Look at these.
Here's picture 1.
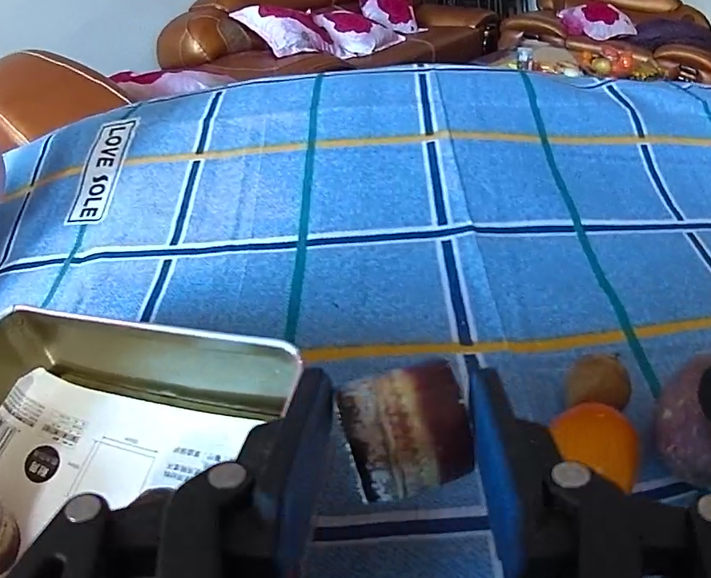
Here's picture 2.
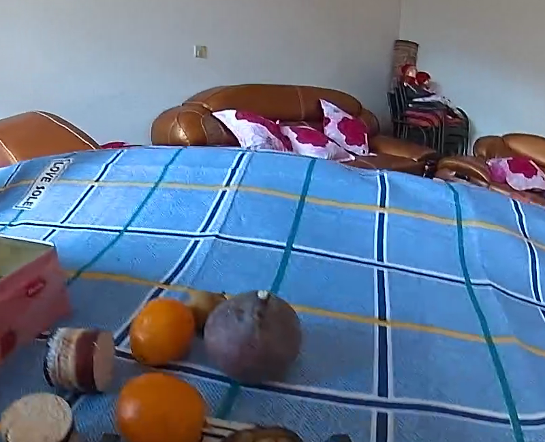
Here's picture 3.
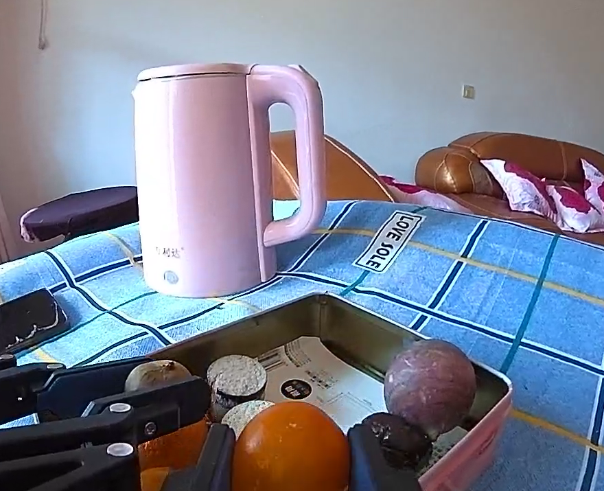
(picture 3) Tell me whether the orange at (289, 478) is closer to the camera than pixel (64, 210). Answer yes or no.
Yes

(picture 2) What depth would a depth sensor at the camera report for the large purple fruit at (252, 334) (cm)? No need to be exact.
19 cm

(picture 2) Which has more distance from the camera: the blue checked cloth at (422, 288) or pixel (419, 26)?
Pixel (419, 26)

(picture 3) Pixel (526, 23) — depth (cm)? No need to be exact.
247 cm

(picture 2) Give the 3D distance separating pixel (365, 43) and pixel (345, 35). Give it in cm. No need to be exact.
33 cm

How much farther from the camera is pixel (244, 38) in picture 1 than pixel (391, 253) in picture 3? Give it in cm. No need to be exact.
162 cm

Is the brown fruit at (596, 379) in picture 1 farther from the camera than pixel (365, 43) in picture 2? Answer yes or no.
No

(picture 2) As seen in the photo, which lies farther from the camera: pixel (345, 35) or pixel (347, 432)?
Pixel (345, 35)

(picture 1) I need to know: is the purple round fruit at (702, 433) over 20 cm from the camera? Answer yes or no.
No

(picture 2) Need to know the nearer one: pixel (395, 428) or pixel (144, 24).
Pixel (395, 428)

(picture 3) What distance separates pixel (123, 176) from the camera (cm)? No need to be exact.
211 cm

